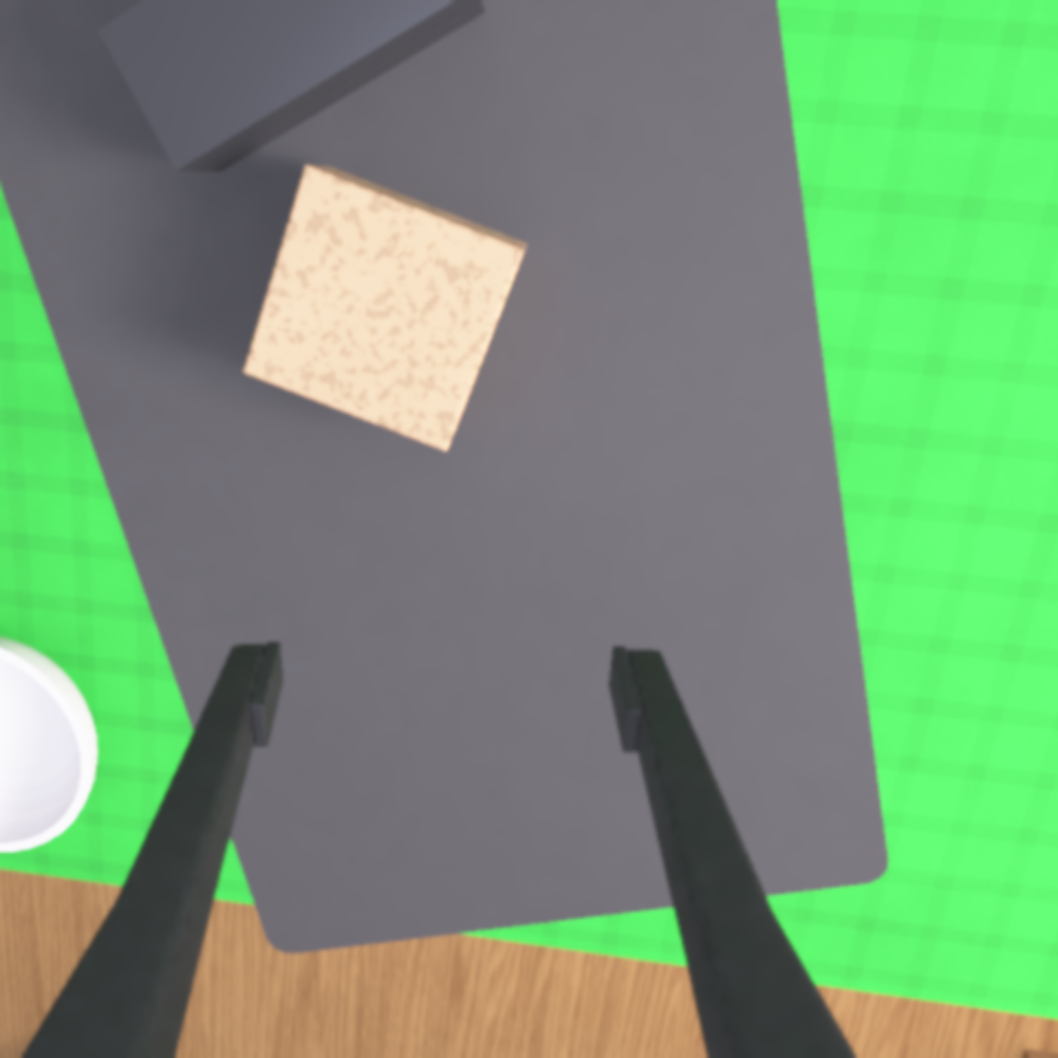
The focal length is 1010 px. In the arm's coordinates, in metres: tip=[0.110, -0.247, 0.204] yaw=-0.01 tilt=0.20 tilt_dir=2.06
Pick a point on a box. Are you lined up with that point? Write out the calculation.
Box: pixel (382, 305)
Where the gripper would land: (492, 463)
Gap right in the picture ≈ -0.030 m
Gap up in the picture ≈ 0.054 m
Picture right, in the arm's axes = (cos(yaw), sin(yaw)) = (cos(-0.01), sin(-0.01)) = (1.000, -0.010)
Picture up, in the arm's axes = (-sin(yaw), cos(yaw)) = (0.010, 1.000)
Move = gap right × picture right + gap up × picture up = -0.030 × (1.000, -0.010) + 0.054 × (0.010, 1.000) = (-0.029, 0.054) m
Goal = tip + move = (0.110, -0.247) + (-0.029, 0.054) = (0.081, -0.193) m
Length of the move = √((-0.029)² + 0.054²) = 0.061 m
Lined up (within 0.02 m)? 0.061 ≥ 0.02, so no
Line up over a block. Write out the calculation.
Block: pixel (261, 65)
Where the gripper would land: (492, 463)
Gap right in the picture ≈ -0.060 m
Gap up in the picture ≈ 0.114 m
Picture right, in the arm's axes = (cos(yaw), sin(yaw)) = (cos(-0.01), sin(-0.01)) = (1.000, -0.010)
Picture up, in the arm's axes = (-sin(yaw), cos(yaw)) = (0.010, 1.000)
Move = gap right × picture right + gap up × picture up = -0.060 × (1.000, -0.010) + 0.114 × (0.010, 1.000) = (-0.059, 0.115) m
Goal = tip + move = (0.110, -0.247) + (-0.059, 0.115) = (0.051, -0.132) m
Length of the move = √((-0.059)² + 0.115²) = 0.129 m
Lined up to begin with (within 0.02 m)? 0.129 ≥ 0.02, so no
